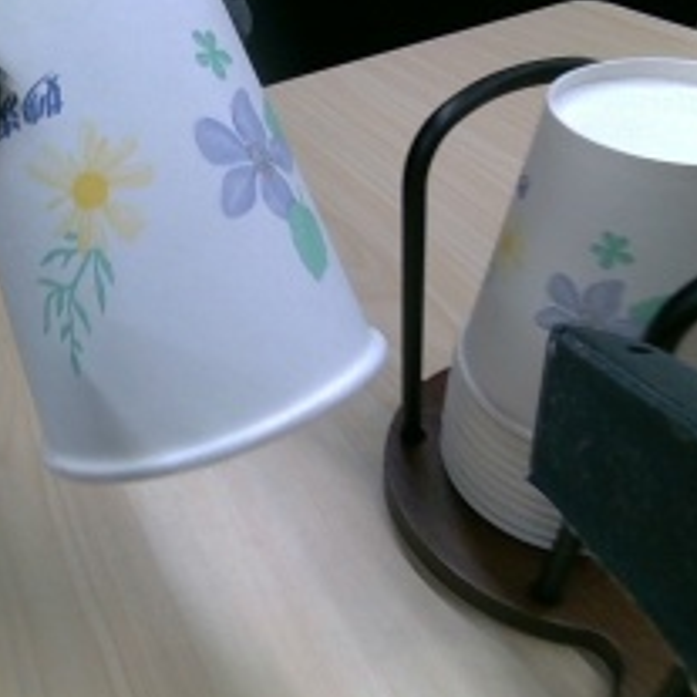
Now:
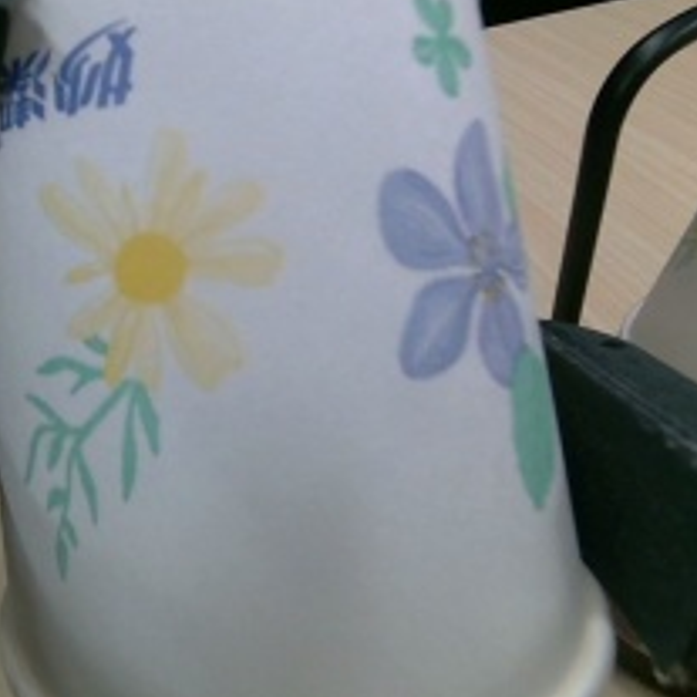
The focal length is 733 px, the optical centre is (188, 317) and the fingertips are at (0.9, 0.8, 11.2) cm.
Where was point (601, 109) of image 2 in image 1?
[411, 160]
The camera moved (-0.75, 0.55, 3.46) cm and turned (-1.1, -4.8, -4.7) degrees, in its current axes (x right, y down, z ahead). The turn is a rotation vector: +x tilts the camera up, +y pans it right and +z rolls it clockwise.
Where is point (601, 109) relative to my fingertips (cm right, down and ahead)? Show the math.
In image 1: (411, 160)
Lens distortion: small
Without the rotation = (411, 160) rotated by (1.1, 4.8, 4.7) degrees = (494, 162)
Parallax in x = 494 - 601 = -107 px
Pixels from centre = 494 - 188 = 306 px
Depth = (focal length * move right - pixels from centre * move ahead) / parallax = (733 * (-0.75) - 306 * 3.46) / (-107) = (-549.75 - 1058.76) / (-107) = -1608.51 / (-107) = 15.0 cm
Right of the camera = (x - centre x) * depth / focal length = (601 - 188) * 15.0 / 733 = 8.5 cm
Down from the camera = (y - centre y) * depth / focal length = (109 - 317) * 15.0 / 733 = -4.3 cm
Offset = (right, down, depth) - fingertips = (8.5, -4.3, 15.0) - (0.9, 0.8, 11.2) = (7.6, -5.1, 3.8) cm
Would the fingertips close on that exact spot? no
